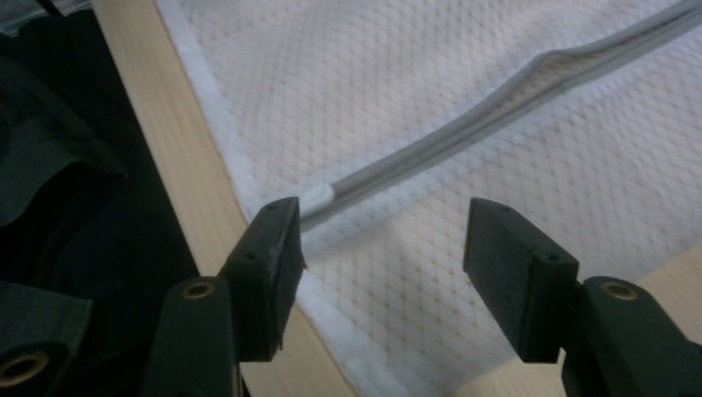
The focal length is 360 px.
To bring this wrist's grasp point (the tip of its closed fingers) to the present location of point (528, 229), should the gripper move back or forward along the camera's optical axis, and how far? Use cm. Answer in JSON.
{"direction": "back", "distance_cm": 3.4}

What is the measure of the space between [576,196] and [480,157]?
4.1 centimetres

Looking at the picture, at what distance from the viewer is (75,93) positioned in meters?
0.240

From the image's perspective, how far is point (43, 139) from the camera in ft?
0.683

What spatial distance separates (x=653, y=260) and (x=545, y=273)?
4.17 inches

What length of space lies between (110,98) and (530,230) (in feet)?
0.875

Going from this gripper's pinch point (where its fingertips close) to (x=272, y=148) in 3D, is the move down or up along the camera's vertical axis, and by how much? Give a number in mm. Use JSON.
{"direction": "up", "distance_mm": 29}

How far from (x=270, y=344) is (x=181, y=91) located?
0.152 m

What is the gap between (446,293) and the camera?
13.3 cm

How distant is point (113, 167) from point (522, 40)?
0.237 metres

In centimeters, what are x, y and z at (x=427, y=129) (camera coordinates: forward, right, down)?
(16.1, 3.5, -3.1)

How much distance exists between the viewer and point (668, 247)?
0.453 ft

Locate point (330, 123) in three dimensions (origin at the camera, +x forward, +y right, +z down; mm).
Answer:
(165, -9, -34)

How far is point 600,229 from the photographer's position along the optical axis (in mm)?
141

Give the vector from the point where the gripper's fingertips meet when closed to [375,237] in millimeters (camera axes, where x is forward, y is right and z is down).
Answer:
(30, 1, 9)

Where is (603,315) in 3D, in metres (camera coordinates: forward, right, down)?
(0.058, 0.041, 0.019)

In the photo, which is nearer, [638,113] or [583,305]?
[583,305]

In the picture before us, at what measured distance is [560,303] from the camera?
0.068 meters

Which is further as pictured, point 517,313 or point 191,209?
point 191,209

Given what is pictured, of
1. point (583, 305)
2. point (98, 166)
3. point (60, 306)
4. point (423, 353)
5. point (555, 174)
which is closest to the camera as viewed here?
point (583, 305)

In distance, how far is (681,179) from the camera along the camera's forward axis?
0.148 meters

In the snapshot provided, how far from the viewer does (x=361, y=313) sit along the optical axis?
132mm

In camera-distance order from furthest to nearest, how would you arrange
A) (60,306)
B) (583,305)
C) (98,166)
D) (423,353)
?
(98,166), (60,306), (423,353), (583,305)

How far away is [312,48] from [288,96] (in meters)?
0.031

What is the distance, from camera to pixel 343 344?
0.129m

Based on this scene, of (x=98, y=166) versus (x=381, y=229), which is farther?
(x=98, y=166)

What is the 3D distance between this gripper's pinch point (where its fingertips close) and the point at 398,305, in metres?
0.039
